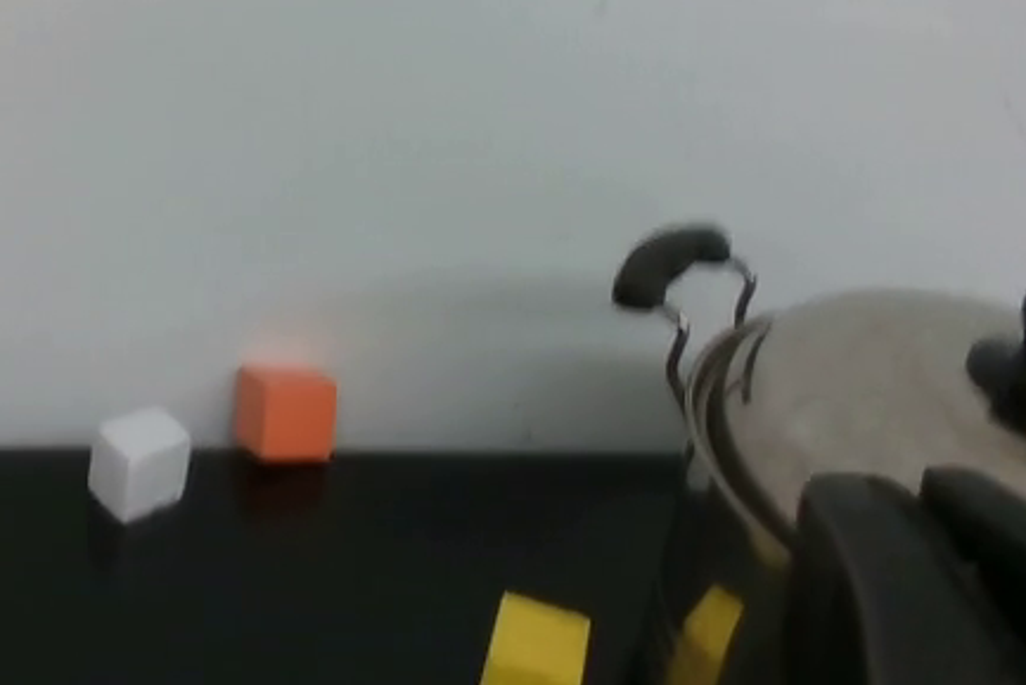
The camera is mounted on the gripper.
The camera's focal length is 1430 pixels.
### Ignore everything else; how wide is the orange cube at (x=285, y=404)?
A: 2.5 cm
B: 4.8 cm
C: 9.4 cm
B

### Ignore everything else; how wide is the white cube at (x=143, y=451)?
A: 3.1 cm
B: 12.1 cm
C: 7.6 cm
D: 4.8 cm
D

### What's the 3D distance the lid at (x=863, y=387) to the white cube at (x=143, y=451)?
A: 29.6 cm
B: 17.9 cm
A

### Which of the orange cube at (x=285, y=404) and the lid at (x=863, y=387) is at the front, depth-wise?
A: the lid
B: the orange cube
A

